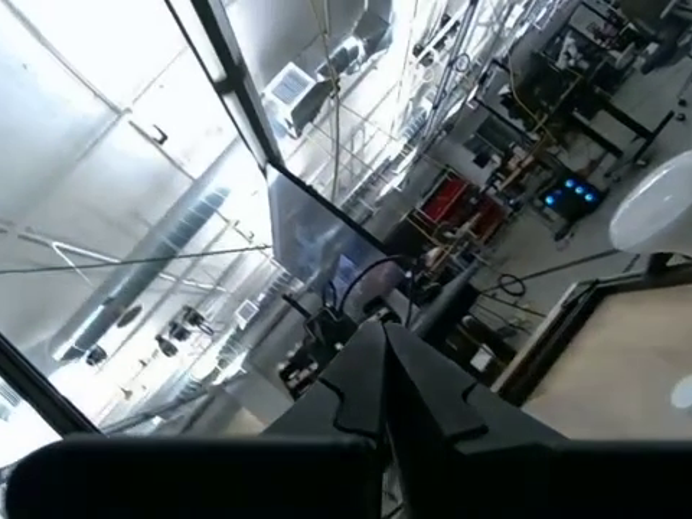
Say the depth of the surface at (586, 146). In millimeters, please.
Close to 4628 mm.
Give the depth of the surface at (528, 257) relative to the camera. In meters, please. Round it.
Its depth is about 4.95 m.
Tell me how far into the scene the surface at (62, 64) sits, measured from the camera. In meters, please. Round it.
About 2.26 m.
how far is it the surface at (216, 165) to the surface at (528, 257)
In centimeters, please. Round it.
About 328 cm.
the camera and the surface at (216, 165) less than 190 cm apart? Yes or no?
No.
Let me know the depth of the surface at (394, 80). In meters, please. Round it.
The camera is 4.90 m from the surface at (394, 80).
